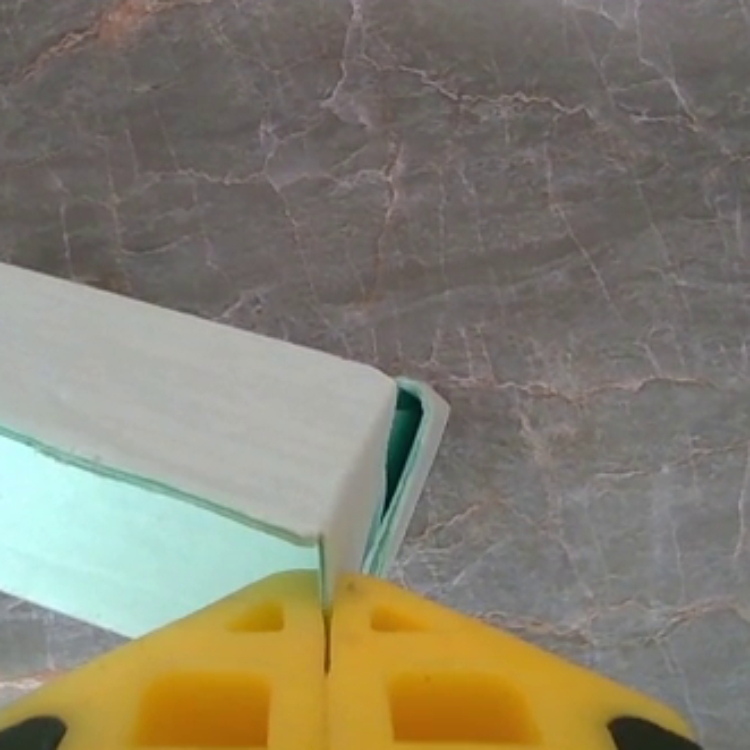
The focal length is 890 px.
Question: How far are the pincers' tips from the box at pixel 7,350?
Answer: 5.3 cm

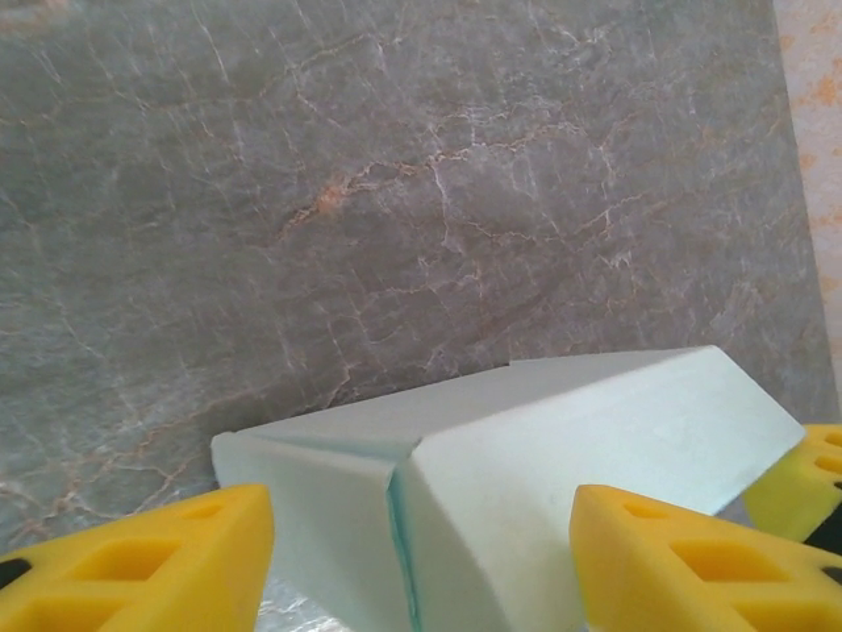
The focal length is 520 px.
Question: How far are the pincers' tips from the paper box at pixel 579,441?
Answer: 4.6 cm

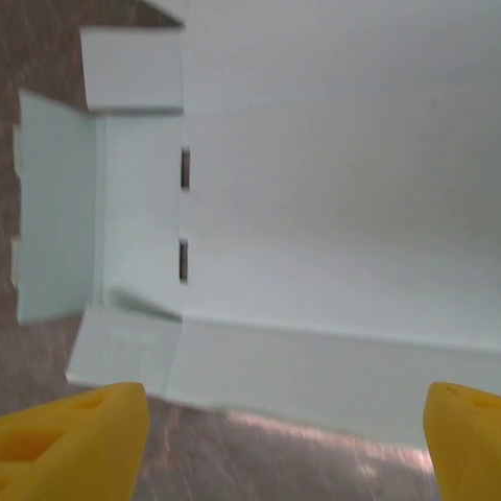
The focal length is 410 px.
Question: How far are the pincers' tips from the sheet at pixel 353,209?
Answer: 9.7 cm

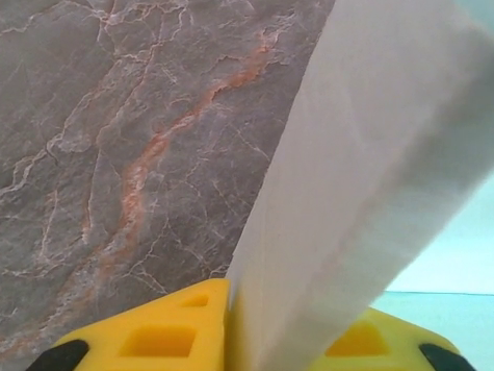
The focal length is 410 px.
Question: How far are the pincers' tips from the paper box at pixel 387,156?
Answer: 6.5 cm

